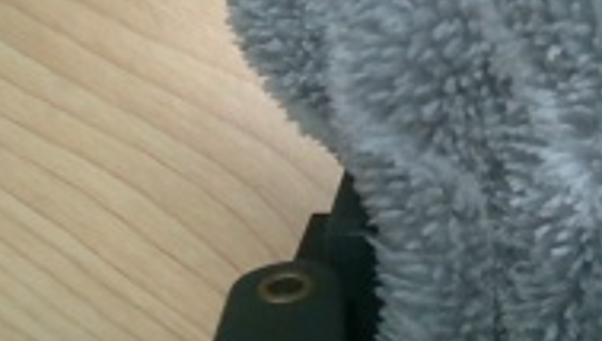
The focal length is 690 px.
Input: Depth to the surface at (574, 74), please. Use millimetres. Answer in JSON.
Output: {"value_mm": 66}
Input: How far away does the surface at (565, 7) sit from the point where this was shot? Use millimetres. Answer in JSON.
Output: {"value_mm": 64}
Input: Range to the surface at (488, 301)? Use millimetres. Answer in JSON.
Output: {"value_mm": 75}
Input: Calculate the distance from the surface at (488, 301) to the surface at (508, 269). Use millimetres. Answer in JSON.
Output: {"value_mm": 5}
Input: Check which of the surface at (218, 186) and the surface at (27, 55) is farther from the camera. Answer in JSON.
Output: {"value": "surface at (27, 55)"}
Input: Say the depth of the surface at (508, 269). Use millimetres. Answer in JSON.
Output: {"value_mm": 73}
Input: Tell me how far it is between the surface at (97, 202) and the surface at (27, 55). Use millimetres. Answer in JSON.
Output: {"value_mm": 55}
